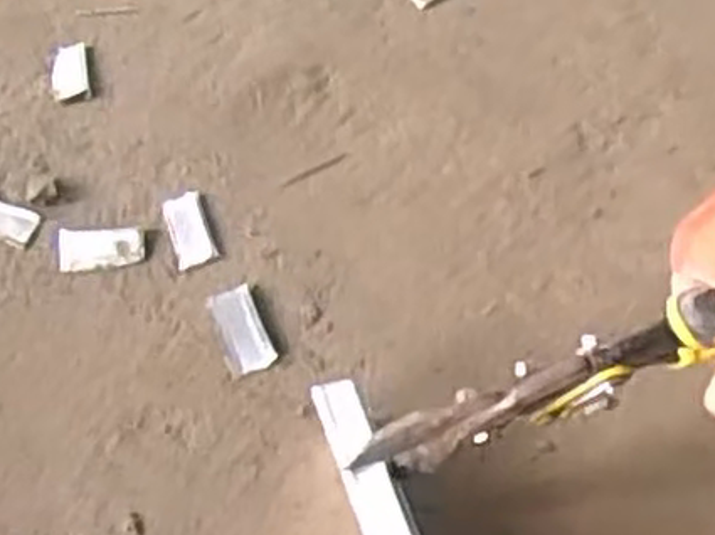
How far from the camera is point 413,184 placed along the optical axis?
607 millimetres

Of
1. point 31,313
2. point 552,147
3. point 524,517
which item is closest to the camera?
point 524,517

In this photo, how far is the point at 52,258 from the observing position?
57.5cm

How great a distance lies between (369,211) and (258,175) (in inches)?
2.44

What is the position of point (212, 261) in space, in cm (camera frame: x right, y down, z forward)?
(-7.2, -0.3, 57.4)

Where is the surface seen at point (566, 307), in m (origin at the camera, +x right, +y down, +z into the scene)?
(0.101, 0.019, 0.557)

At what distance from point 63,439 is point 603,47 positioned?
371mm

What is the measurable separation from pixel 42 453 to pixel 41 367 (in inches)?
1.77

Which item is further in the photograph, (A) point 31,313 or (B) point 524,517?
(A) point 31,313

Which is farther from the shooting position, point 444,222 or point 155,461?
point 444,222

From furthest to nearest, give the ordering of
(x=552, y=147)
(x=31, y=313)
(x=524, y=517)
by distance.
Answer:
(x=552, y=147) → (x=31, y=313) → (x=524, y=517)

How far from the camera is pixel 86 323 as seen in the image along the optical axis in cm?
55.7

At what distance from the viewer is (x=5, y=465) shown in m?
0.51

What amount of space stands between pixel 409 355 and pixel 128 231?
0.16 metres

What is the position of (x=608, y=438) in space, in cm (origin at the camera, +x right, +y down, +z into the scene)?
(11.4, 7.7, 52.3)

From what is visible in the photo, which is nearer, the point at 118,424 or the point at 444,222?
the point at 118,424

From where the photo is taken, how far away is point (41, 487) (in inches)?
20.02

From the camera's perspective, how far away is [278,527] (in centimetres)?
49.8

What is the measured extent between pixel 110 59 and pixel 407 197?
19.2cm

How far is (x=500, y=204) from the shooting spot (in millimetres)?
598

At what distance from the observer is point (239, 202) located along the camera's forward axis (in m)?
0.59

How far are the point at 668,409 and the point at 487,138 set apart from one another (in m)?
0.18

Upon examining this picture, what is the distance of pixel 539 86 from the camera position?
2.105 feet
